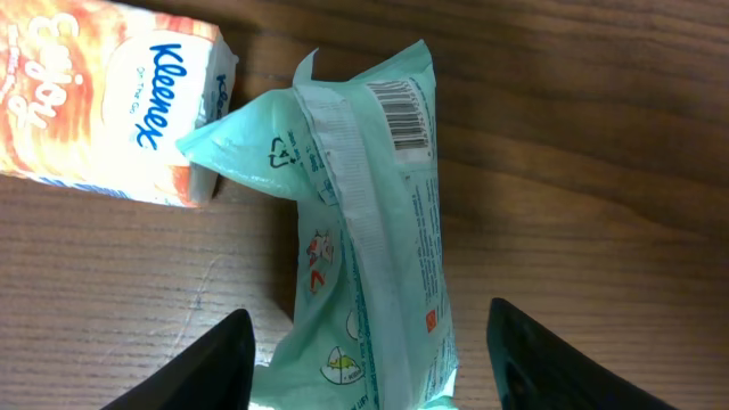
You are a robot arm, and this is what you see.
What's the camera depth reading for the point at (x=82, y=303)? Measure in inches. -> Approximately 4.9 inches.
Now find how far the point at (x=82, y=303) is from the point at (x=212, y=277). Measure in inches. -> Approximately 1.7 inches.
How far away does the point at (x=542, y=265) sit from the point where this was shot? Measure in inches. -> Approximately 5.6 inches.
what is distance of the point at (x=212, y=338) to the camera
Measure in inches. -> Approximately 3.0 inches.
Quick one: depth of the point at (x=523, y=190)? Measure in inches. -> Approximately 5.6 inches.
